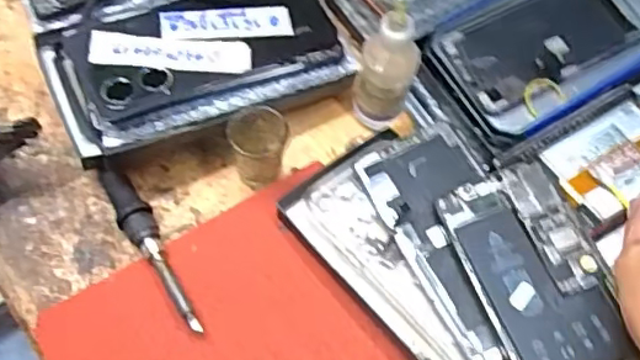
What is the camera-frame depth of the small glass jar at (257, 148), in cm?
44.0
